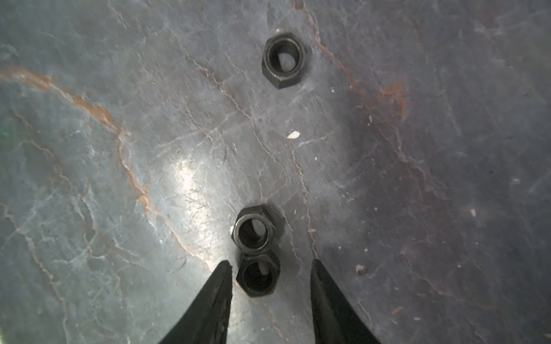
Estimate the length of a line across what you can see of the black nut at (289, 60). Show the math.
Physical span ≈ 2.1 cm
Edges: (262, 59), (305, 62)
Apparent span = sqrt((305 - 262)^2 + (62 - 59)^2) = 43 px
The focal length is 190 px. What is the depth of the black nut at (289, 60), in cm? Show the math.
Depth = focal length * physical span / apparent span = 190 * 2.1 / 43 = 9.3 cm
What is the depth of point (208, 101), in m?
0.107
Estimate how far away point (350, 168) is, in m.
0.107
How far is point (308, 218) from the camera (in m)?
0.108
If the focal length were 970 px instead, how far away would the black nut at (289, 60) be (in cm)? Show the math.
Depth = focal length * physical span / apparent span = 970 * 2.1 / 43 = 47.4 cm
